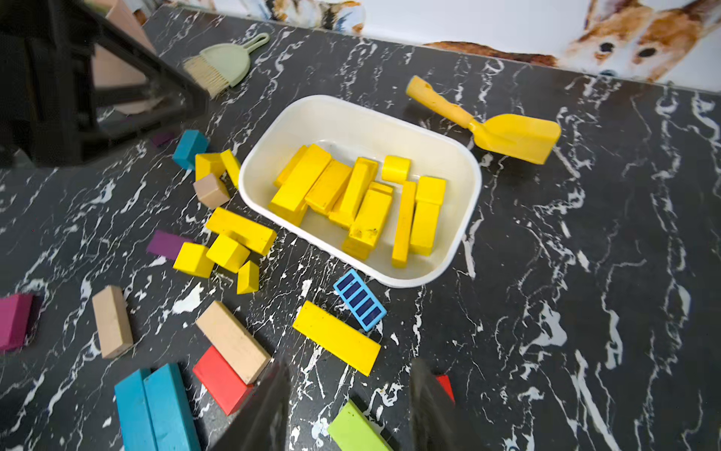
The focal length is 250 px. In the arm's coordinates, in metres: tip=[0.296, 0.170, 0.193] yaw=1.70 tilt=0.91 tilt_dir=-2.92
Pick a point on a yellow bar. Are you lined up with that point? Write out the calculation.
Yellow bar: pixel (341, 340)
Where the gripper would land, going straight down: (370, 364)
Error right in the image: about -0.030 m
Error up in the image: about 0.020 m
Image right, in the arm's axes = (cos(yaw), sin(yaw)) = (cos(1.70), sin(1.70)) = (-0.129, 0.992)
Image up, in the arm's axes = (-sin(yaw), cos(yaw)) = (-0.992, -0.129)
Move = error right * image right + error up * image up = -0.030 * (-0.129, 0.992) + 0.020 * (-0.992, -0.129) = (-0.016, -0.032) m
New position = tip + move = (0.296, 0.170) + (-0.016, -0.032) = (0.280, 0.138) m
Length of the move = sqrt((-0.016)^2 + (-0.032)^2) = 0.036 m
Lined up (within 0.02 m)? 0.036 >= 0.02, so no
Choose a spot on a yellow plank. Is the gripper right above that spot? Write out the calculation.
Yellow plank: pixel (256, 237)
Where the gripper would land, going straight down: (370, 364)
Error right in the image: about -0.137 m
Error up in the image: about 0.129 m
Image right, in the arm's axes = (cos(yaw), sin(yaw)) = (cos(1.70), sin(1.70)) = (-0.129, 0.992)
Image up, in the arm's axes = (-sin(yaw), cos(yaw)) = (-0.992, -0.129)
Move = error right * image right + error up * image up = -0.137 * (-0.129, 0.992) + 0.129 * (-0.992, -0.129) = (-0.110, -0.153) m
New position = tip + move = (0.296, 0.170) + (-0.110, -0.153) = (0.186, 0.017) m
Length of the move = sqrt((-0.110)^2 + (-0.153)^2) = 0.188 m
Lined up (within 0.02 m)? 0.188 >= 0.02, so no
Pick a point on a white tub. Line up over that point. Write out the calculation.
White tub: pixel (351, 130)
Where the gripper would land, going straight down: (370, 364)
Error right in the image: about -0.018 m
Error up in the image: about 0.257 m
Image right, in the arm's axes = (cos(yaw), sin(yaw)) = (cos(1.70), sin(1.70)) = (-0.129, 0.992)
Image up, in the arm's axes = (-sin(yaw), cos(yaw)) = (-0.992, -0.129)
Move = error right * image right + error up * image up = -0.018 * (-0.129, 0.992) + 0.257 * (-0.992, -0.129) = (-0.253, -0.051) m
New position = tip + move = (0.296, 0.170) + (-0.253, -0.051) = (0.043, 0.119) m
Length of the move = sqrt((-0.253)^2 + (-0.051)^2) = 0.258 m
Lined up to begin with (within 0.02 m)? 0.258 >= 0.02, so no
